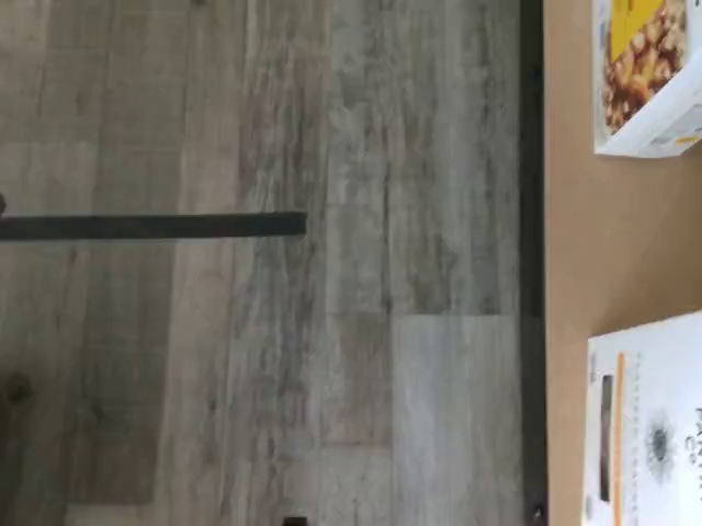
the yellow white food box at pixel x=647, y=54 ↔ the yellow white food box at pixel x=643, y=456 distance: 0.213 meters
